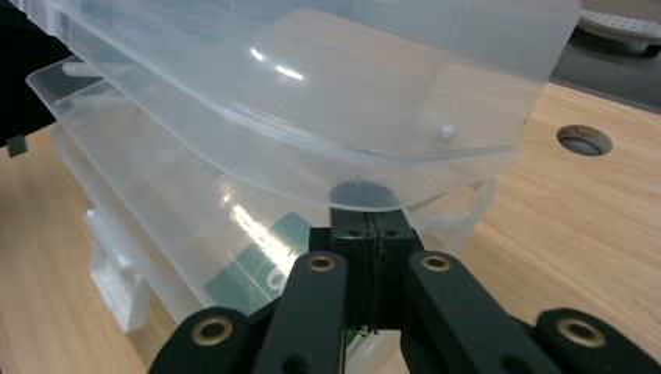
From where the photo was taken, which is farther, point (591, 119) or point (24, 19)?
point (591, 119)

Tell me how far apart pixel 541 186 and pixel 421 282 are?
12.15 inches

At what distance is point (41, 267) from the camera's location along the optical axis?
12.36 inches

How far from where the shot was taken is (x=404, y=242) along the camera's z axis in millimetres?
82

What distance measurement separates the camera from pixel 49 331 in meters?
0.27

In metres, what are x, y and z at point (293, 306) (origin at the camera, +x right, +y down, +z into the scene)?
(-0.006, 0.021, 0.061)

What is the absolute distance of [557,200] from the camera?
0.997ft

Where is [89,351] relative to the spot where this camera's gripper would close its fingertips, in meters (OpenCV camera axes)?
(-0.191, 0.119, 0.143)

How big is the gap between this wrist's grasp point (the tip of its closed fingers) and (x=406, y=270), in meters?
0.04

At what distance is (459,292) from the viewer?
6.4 cm

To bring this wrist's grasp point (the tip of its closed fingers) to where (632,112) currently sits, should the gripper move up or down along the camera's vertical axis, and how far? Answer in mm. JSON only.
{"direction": "up", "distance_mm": 87}

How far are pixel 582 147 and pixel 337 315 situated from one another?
15.32 inches

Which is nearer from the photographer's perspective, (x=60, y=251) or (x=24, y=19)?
(x=24, y=19)

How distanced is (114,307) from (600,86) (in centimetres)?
170.2

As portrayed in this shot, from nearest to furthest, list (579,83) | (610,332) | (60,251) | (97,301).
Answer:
(610,332), (97,301), (60,251), (579,83)

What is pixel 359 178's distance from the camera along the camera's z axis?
11.0 cm

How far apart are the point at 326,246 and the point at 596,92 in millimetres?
1634

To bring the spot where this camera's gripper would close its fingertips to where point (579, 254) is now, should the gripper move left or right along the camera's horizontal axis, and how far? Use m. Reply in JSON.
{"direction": "right", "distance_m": 0.190}

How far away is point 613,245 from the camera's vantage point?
0.883 feet

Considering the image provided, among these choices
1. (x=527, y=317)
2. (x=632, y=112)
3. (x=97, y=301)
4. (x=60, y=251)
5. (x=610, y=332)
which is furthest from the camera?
(x=632, y=112)

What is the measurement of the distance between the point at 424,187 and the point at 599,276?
0.753ft

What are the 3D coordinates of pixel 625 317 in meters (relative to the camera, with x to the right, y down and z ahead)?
(0.205, 0.091, 0.234)

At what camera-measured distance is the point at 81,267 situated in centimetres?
30.9

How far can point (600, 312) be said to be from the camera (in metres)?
0.24

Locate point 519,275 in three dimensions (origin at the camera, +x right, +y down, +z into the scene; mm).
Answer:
(147, 69, 261)

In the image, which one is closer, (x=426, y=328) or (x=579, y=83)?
(x=426, y=328)

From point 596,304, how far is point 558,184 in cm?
11.6
